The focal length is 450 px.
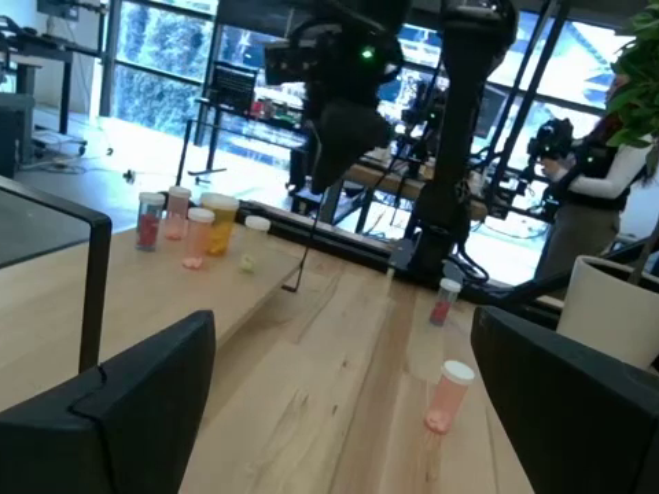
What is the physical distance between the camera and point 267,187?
3.402 meters

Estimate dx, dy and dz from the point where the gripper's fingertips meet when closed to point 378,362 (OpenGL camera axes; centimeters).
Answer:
(4.8, -10.5, -37.1)

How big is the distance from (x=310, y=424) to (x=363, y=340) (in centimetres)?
17.2

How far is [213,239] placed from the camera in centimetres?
51.8

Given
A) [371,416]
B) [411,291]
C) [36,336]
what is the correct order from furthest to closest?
[411,291] > [371,416] > [36,336]

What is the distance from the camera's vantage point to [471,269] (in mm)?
785

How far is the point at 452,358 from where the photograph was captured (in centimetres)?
53.4

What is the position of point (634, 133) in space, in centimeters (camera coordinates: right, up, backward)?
(36.3, 13.5, -54.9)

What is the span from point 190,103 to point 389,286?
3.616 metres

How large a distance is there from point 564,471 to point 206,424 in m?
0.299

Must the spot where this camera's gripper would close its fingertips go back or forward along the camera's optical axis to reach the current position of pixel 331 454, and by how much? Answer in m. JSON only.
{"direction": "forward", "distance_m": 0.225}

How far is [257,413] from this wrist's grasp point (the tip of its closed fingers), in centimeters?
27.7

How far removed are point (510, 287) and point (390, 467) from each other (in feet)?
1.698

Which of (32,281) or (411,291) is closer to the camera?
(32,281)

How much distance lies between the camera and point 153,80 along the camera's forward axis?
3818 mm

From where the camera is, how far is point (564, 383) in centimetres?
7.6

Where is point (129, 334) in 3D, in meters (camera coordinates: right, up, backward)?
(-0.154, -0.067, -0.333)

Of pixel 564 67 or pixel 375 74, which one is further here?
pixel 564 67

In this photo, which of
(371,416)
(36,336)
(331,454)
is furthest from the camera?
(371,416)

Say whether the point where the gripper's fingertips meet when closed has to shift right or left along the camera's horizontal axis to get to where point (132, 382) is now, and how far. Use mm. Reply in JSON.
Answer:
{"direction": "left", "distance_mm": 34}

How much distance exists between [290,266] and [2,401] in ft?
1.147

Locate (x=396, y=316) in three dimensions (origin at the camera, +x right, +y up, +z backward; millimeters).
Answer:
(89, -94, -607)

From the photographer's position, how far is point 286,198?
321.5 cm

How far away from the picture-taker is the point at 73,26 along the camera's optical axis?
3463mm

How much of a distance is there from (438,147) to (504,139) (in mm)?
2848

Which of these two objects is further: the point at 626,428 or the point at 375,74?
the point at 375,74

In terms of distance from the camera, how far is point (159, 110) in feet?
12.726
